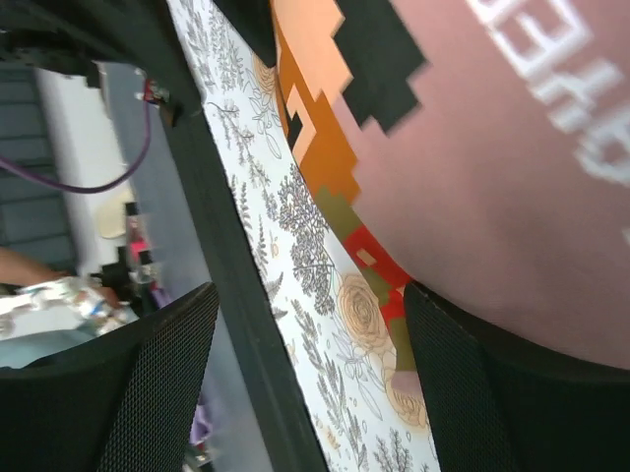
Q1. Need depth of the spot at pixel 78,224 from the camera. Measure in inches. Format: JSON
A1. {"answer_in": 112}

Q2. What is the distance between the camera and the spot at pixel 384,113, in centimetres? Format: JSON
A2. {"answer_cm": 11}

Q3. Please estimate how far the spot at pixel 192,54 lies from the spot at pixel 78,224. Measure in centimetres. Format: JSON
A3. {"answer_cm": 303}

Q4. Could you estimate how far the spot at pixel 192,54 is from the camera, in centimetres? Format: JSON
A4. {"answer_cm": 31}

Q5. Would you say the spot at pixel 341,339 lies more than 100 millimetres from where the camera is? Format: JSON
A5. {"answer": true}

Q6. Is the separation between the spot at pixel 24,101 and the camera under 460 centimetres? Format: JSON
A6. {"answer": true}

